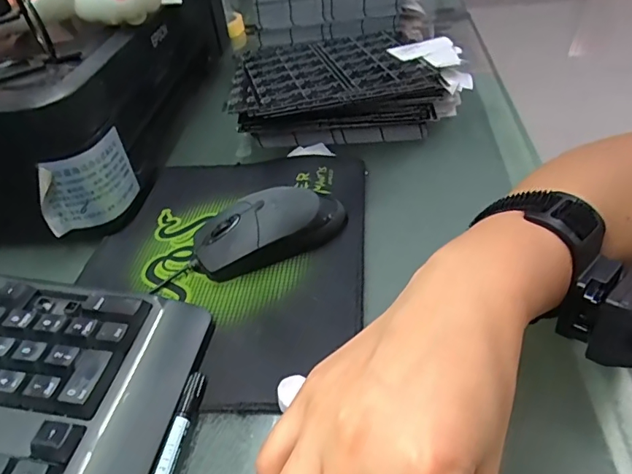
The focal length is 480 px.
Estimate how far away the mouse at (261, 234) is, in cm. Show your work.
Opposite edges: (193, 256), (340, 202)
Real size: about 11.5 cm
Size in pixels = sqrt((340 - 193)^2 + (256 - 202)^2) = 157 px
Depth = focal length * real size / size in pixels = 480 * 11.5 / 157 = 35.2 cm
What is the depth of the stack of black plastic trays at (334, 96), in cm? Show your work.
Opposite edges: (224, 103), (473, 87)
Real size: about 26.1 cm
Size in pixels = sqrt((473 - 224)^2 + (103 - 87)^2) = 250 px
Depth = focal length * real size / size in pixels = 480 * 26.1 / 250 = 50.1 cm
